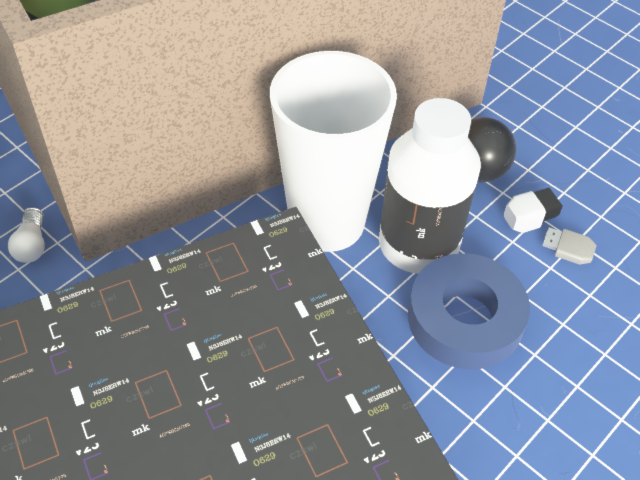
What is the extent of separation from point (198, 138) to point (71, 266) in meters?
0.114

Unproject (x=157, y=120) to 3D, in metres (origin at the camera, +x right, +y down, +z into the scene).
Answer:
(-0.090, -0.066, 0.471)

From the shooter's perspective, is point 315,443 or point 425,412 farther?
point 425,412

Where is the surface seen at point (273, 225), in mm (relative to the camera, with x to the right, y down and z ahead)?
(-26, -8, 479)

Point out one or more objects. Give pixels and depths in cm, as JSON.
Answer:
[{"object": "bulb", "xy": [28, 237], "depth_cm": 51.1}, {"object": "ball", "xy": [492, 147], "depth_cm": 54.1}]

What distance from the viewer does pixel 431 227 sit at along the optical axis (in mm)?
490

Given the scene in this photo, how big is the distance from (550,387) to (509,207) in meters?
0.120

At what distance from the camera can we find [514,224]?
541mm

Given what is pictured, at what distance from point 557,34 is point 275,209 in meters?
0.282

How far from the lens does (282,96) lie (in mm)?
478

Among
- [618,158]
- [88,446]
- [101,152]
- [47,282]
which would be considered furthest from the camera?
[618,158]

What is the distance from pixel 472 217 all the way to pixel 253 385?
20.8cm

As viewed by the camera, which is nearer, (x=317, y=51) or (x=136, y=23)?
(x=136, y=23)

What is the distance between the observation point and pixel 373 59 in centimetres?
52.5

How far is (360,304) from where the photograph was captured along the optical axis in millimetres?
512

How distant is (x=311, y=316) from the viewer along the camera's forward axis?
0.443 m

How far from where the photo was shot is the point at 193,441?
400 mm

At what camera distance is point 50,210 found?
550 mm
